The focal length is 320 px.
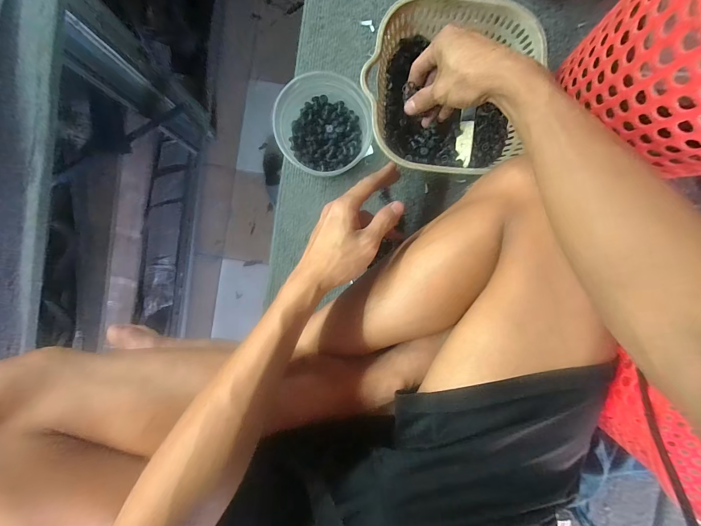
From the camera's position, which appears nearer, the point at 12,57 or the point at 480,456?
the point at 480,456

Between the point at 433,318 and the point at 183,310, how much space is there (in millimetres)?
1267

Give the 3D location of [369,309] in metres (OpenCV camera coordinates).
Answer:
(0.021, 0.052, 0.364)

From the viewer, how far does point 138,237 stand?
124.4 cm

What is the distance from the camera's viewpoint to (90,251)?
0.85m

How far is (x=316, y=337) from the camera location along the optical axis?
396 millimetres

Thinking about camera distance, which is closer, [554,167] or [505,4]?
[554,167]

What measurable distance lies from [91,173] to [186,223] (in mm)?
464

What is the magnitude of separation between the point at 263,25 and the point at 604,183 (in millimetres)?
1577

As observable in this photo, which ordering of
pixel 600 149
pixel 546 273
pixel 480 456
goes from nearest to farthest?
1. pixel 600 149
2. pixel 546 273
3. pixel 480 456

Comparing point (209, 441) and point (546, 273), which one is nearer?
point (209, 441)

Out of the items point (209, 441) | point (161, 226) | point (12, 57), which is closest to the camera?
point (209, 441)

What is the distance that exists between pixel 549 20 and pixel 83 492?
720mm

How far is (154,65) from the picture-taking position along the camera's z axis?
93.4 centimetres

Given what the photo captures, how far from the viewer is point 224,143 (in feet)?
4.81

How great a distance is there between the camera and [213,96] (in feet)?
4.50

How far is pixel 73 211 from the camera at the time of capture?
2.754 ft

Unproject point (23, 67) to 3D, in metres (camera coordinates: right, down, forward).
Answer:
(-0.517, -0.309, 0.513)

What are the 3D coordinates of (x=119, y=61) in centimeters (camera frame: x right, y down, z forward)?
(-55.9, -48.8, 78.4)

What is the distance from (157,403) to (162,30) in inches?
43.95

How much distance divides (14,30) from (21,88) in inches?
3.33

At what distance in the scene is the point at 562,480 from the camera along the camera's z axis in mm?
311

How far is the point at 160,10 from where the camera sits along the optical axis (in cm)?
93.9
